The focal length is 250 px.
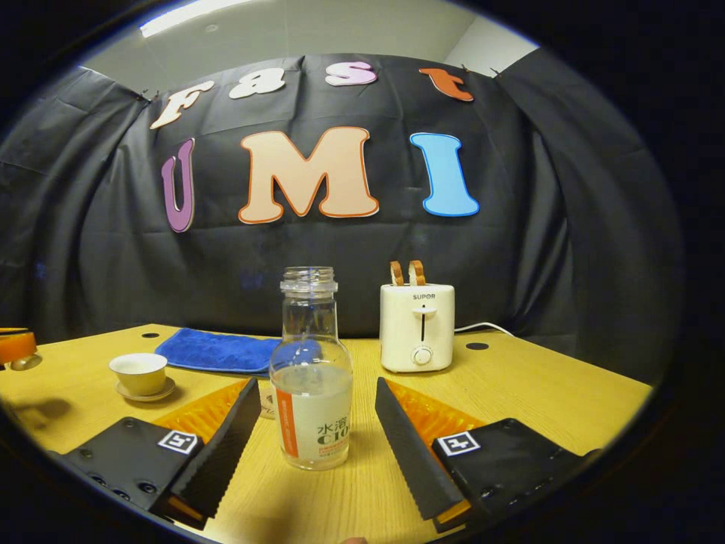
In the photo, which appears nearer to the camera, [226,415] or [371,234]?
[226,415]

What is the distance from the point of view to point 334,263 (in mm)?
541

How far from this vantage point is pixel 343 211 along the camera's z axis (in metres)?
0.526

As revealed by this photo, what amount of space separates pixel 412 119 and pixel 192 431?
752 millimetres

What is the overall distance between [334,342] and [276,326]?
0.488 m

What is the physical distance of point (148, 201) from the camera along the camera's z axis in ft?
1.649

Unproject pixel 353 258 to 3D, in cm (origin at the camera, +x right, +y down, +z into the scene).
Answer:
(-1.9, -3.4, 54.1)

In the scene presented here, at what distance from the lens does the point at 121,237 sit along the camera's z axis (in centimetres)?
46.1

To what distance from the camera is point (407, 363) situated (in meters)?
0.338

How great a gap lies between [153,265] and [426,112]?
0.949 metres

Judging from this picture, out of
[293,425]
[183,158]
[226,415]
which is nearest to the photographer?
[226,415]

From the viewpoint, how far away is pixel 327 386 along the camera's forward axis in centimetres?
12.2

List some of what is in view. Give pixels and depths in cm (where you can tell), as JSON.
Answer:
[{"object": "wood-grain tabletop", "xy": [543, 393]}, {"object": "plain ceiling", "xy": [309, 30]}, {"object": "toaster", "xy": [417, 327], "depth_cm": 33.6}, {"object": "bottle", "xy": [310, 370], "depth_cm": 12.1}, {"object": "strip light", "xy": [184, 15]}]

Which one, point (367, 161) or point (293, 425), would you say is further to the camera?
point (367, 161)

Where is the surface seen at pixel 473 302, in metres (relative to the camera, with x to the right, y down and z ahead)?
(0.273, 0.081, 0.536)

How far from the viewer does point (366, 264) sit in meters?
0.542

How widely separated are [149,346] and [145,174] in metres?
0.656

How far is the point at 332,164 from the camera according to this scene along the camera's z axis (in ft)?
1.692
